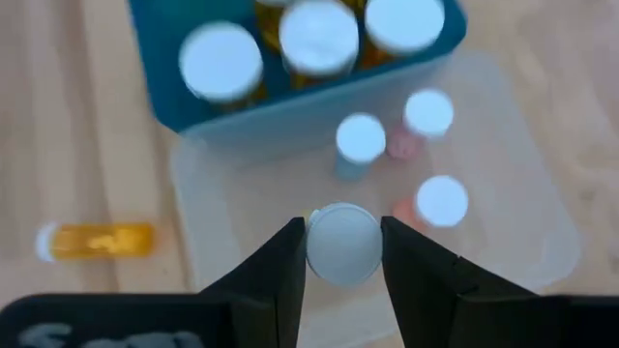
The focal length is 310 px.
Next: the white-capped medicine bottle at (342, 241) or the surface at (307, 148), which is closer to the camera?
white-capped medicine bottle at (342, 241)

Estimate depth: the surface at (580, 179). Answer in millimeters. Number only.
223

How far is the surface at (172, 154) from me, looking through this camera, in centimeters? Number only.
23.1

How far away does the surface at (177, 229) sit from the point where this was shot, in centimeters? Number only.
22.0

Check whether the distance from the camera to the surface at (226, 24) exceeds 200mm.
yes

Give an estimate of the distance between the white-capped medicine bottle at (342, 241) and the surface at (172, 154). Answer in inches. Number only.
7.0

